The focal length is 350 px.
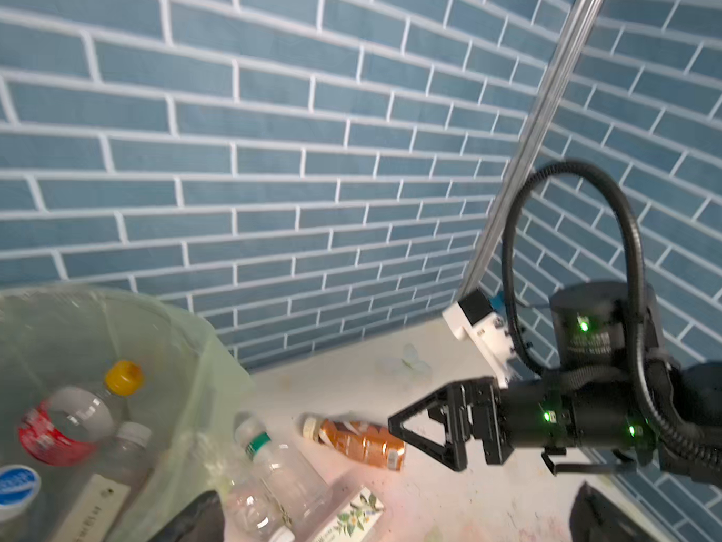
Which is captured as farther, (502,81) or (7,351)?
(502,81)

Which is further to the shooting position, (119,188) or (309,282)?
(309,282)

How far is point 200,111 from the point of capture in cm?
43.0

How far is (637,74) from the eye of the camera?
568 millimetres

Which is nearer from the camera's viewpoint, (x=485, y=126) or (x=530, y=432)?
(x=530, y=432)

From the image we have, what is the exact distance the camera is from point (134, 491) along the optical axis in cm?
35.5

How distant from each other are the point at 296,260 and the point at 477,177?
406mm

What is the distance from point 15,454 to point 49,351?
0.387 ft

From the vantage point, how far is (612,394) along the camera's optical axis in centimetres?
24.8

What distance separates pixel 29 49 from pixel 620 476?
3.397 feet

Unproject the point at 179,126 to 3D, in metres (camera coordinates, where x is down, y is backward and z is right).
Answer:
(-0.148, -0.428, -0.198)

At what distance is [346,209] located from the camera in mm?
605

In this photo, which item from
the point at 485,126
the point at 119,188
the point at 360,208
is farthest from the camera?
the point at 485,126

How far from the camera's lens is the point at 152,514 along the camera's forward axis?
0.20 m

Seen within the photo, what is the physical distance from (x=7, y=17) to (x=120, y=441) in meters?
0.36

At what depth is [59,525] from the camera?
313 millimetres

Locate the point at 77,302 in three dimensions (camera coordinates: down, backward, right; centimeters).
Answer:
(2.7, -34.6, -25.4)

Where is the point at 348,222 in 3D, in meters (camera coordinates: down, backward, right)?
(-0.075, -0.620, -0.019)

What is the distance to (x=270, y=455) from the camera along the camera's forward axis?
0.50m

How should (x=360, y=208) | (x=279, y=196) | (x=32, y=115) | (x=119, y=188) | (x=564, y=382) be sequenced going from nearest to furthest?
(x=564, y=382)
(x=32, y=115)
(x=119, y=188)
(x=279, y=196)
(x=360, y=208)

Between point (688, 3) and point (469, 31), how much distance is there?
0.32 m

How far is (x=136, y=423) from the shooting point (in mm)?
397

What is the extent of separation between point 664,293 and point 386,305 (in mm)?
527
